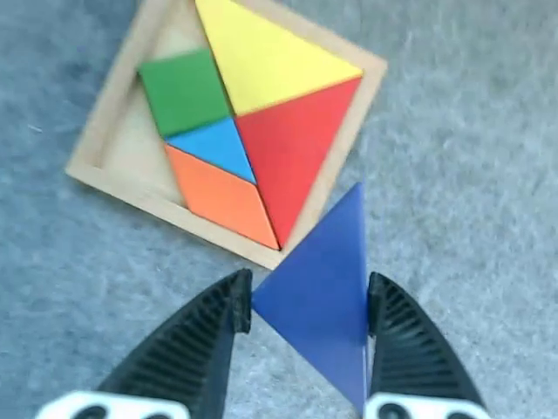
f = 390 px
<question>Camera-to-pixel (53, 317) range?
(a) 19.5 centimeters
(b) 10.7 centimeters</question>
<answer>(a)</answer>
<question>Measure how far pixel (506, 115) and pixel (78, 29) are from each other.
(a) 12.9 centimeters
(b) 22.7 centimeters
(c) 4.1 centimeters
(d) 7.3 centimeters</question>
<answer>(b)</answer>
<question>Less than 10 centimeters between the lens and pixel (330, 84)?
(a) Yes
(b) No</question>
<answer>(b)</answer>
<question>Estimate the distance between the camera and pixel (178, 398).
(a) 0.8 centimeters
(b) 3.7 centimeters
(c) 7.8 centimeters
(d) 1.7 centimeters</question>
<answer>(c)</answer>
